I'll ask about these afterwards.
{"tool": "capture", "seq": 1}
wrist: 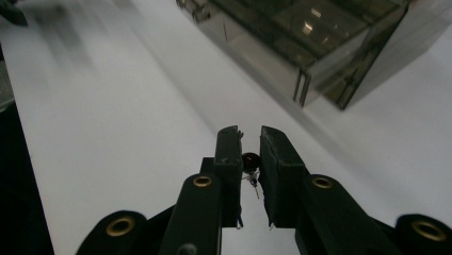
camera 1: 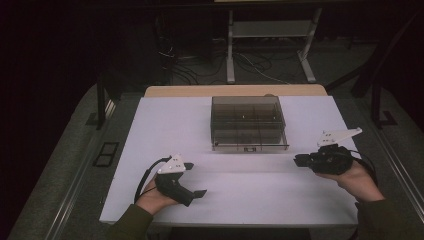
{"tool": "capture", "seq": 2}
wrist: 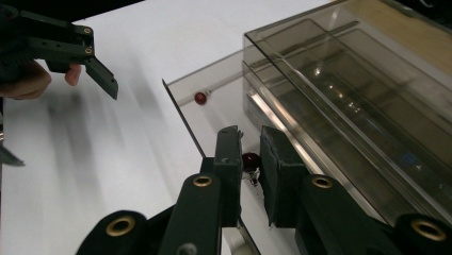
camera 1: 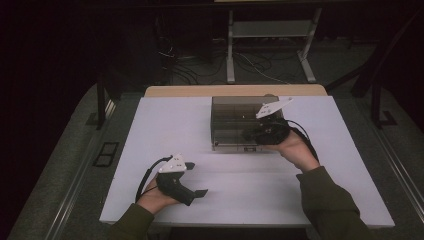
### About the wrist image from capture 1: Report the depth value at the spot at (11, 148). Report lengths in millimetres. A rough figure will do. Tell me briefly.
230 mm, roughly.

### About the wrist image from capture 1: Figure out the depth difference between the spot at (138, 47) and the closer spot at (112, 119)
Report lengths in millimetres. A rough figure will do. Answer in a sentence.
That's about 51 mm.

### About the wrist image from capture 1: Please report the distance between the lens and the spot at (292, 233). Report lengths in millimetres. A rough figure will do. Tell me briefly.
Depth: 171 mm.

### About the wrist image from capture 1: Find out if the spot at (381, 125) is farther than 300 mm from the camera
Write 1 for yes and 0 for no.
0

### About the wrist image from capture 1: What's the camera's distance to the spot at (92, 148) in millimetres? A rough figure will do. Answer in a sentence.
I'd estimate 222 mm.

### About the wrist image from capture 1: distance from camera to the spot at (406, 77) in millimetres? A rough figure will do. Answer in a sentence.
It's roughly 230 mm from the lens.

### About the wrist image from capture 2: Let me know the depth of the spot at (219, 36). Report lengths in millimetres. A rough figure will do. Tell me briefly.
Close to 349 mm.

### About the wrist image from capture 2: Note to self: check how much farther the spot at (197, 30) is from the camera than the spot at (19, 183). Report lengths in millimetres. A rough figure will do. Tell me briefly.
114 mm, approximately.

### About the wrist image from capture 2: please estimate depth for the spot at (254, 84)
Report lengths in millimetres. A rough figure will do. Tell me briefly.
Estimated at 199 mm.

